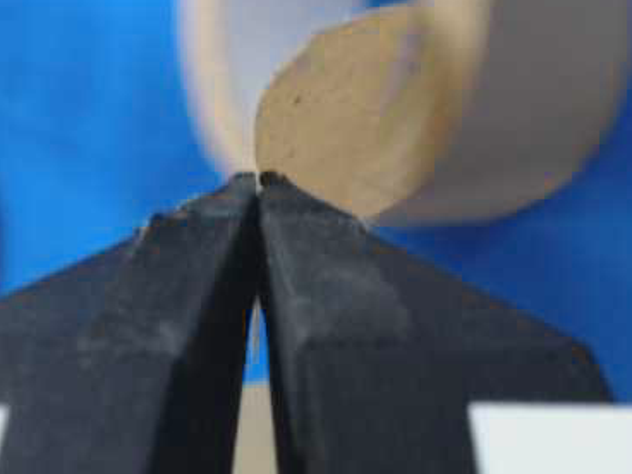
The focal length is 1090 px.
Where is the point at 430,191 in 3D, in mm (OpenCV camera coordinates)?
(23, -9, 221)

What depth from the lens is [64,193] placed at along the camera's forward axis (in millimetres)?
445

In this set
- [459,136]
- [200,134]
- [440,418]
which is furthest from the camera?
[200,134]

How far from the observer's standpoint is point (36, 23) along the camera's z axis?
45.5 cm

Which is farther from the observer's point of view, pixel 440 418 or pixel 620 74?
pixel 620 74

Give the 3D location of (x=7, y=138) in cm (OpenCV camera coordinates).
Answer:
(-13.9, -4.4, 48.5)

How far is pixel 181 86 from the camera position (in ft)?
1.216

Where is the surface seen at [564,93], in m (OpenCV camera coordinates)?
(0.051, -0.029, 0.225)

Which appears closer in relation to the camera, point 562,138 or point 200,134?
point 562,138

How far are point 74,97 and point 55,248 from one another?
0.218 ft

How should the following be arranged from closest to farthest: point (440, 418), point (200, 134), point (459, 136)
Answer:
point (440, 418), point (459, 136), point (200, 134)

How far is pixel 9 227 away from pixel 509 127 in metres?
0.323

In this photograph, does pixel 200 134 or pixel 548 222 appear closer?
pixel 548 222

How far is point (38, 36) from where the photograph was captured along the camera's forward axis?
0.454 meters

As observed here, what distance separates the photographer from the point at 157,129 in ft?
1.264

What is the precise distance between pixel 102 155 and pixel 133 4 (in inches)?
2.43

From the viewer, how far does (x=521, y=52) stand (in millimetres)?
213

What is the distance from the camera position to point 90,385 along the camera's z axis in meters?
0.070

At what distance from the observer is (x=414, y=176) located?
0.211 meters

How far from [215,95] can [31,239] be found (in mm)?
224

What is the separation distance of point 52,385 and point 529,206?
200 mm

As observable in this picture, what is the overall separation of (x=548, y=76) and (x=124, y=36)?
21.8cm

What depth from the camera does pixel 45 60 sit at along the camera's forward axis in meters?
0.451
